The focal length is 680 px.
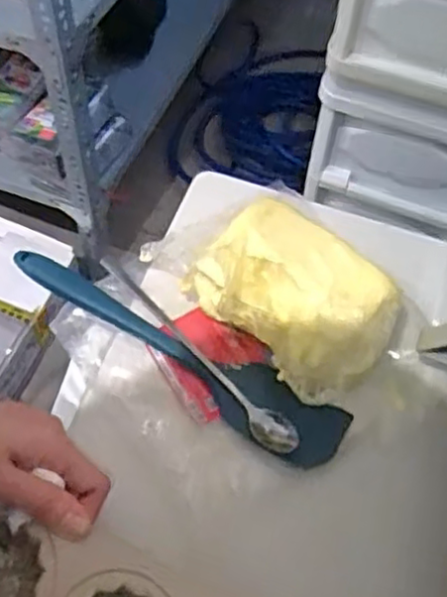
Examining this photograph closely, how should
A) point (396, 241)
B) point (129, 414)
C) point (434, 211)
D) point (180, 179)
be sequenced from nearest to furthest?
point (129, 414)
point (396, 241)
point (434, 211)
point (180, 179)

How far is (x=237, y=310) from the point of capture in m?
0.48

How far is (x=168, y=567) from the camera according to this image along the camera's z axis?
1.325 ft

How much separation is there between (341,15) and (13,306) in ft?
2.80

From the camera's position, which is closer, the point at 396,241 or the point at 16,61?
the point at 396,241

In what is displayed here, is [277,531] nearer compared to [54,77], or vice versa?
[277,531]

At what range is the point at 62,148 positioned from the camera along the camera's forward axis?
108.7 centimetres

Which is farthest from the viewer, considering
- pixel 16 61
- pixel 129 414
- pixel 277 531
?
pixel 16 61

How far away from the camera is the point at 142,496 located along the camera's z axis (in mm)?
447

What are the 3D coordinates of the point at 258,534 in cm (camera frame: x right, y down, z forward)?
(1.9, 13.8, 43.8)

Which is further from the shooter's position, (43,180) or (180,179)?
(180,179)

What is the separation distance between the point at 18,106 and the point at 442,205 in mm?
784

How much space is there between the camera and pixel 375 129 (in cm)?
65.0

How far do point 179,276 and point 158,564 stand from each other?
207mm

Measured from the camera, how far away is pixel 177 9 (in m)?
1.79

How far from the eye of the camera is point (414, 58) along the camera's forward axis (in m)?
0.56

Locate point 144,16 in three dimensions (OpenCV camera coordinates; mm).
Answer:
(-160, -576, 1323)

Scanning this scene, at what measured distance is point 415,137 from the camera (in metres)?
0.64

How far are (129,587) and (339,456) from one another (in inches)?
6.45

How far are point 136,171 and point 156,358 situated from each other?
1.13 meters

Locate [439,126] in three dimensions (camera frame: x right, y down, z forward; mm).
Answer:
(191, -153, 610)

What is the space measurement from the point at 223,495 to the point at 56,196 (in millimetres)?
871

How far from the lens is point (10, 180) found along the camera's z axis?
1.24 m
